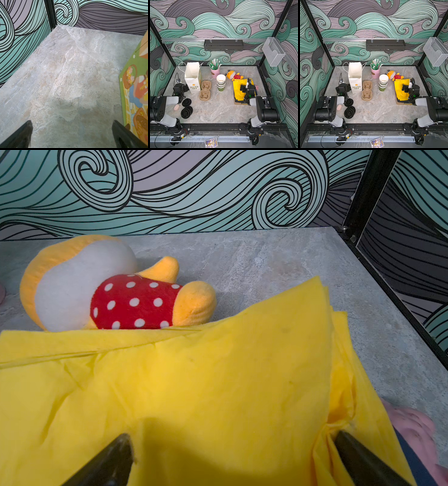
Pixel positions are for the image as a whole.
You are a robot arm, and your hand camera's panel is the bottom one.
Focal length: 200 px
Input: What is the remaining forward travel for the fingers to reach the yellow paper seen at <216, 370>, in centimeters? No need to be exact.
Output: 3 cm
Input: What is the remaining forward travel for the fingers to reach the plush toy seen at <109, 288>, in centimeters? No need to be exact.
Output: 12 cm
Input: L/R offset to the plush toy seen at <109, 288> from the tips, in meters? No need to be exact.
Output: left by 0.11 m
